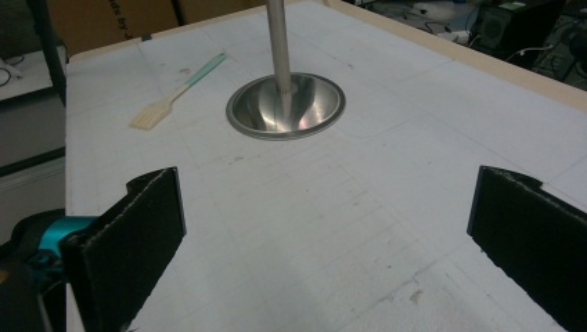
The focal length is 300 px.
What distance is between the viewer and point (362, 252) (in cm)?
21.9

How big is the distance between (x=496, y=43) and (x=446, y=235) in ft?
4.908

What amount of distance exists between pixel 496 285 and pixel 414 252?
0.052 metres

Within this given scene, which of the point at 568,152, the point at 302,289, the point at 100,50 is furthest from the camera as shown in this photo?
the point at 100,50

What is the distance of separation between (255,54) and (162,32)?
24.6 cm

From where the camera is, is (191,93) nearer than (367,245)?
No

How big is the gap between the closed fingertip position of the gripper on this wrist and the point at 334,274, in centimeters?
11.9

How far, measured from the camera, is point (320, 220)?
0.794 feet

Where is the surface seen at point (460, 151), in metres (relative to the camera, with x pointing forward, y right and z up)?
(0.286, 0.160, 0.014)

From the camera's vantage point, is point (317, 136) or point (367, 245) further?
point (317, 136)

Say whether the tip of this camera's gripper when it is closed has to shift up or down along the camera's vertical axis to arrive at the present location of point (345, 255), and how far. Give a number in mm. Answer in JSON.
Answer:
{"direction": "down", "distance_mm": 56}

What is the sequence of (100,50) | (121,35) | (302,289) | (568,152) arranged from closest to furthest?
(302,289)
(568,152)
(100,50)
(121,35)

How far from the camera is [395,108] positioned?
0.346m

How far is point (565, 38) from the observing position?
49.75 inches

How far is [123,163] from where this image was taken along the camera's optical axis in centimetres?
31.4

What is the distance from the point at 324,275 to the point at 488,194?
0.148 metres

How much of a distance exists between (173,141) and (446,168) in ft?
0.923

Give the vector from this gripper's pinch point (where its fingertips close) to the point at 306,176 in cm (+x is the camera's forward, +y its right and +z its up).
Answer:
(16.7, 0.4, -0.1)

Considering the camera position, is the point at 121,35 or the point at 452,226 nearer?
the point at 452,226

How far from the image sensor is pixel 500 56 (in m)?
1.355

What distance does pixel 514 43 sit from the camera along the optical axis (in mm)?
1324

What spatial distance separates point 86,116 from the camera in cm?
39.0

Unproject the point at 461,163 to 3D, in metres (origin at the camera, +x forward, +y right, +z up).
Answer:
(0.274, 0.155, 0.002)

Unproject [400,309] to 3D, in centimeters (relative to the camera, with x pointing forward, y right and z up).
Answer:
(18.8, 6.8, -9.0)

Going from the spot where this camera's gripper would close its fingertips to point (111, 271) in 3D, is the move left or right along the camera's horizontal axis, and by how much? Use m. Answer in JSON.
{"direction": "left", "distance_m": 0.044}

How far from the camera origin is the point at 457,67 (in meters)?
0.404
